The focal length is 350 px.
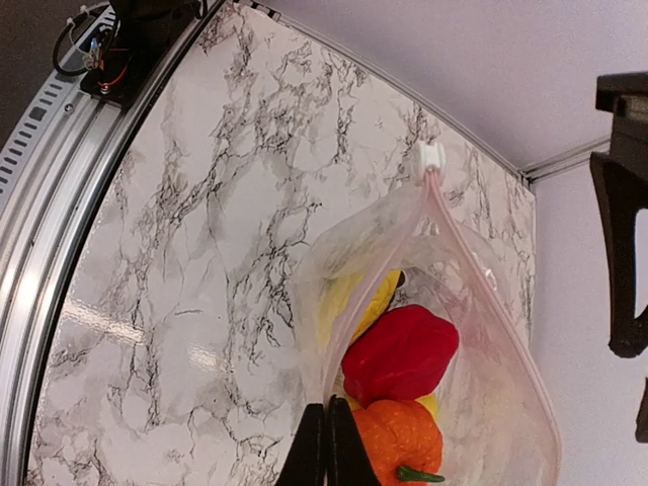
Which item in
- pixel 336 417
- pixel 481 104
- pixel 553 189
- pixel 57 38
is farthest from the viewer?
pixel 553 189

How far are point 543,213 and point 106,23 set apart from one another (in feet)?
2.810

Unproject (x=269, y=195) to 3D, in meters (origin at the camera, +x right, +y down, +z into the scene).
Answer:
(-0.051, -0.049, 0.385)

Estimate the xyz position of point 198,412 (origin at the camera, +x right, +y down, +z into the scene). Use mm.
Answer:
(-116, 171, 304)

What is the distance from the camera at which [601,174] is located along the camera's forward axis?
8.1cm

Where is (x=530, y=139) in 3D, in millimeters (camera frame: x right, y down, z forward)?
(448, -211, 614)

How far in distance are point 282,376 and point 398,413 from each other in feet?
0.613

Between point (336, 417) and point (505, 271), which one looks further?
point (505, 271)

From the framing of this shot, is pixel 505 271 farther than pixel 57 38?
Yes

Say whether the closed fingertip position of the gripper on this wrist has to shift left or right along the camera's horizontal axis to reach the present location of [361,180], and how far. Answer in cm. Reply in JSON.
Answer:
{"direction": "right", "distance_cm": 5.9}

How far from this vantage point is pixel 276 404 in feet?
1.117

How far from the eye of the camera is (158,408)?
11.33 inches

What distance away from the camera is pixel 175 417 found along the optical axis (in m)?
0.293

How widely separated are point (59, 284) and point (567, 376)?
0.748 metres

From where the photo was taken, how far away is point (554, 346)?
0.522 m

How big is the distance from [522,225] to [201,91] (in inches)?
24.11

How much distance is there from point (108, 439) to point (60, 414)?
5.4 cm

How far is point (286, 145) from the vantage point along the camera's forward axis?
1.339 ft

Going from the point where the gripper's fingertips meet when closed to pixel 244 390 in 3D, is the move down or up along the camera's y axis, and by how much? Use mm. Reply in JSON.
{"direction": "down", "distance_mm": 101}

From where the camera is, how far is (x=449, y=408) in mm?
439

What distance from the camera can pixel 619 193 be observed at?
0.080m

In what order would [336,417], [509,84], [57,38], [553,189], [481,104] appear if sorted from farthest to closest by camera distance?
[553,189], [481,104], [509,84], [57,38], [336,417]

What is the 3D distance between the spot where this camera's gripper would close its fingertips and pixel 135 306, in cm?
27.0

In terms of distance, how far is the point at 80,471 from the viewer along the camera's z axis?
23.5 centimetres

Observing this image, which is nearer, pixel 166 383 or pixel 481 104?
pixel 166 383

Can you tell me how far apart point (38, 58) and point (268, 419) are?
49.6 centimetres

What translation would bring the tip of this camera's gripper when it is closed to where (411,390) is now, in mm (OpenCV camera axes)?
(67, 54, 131)
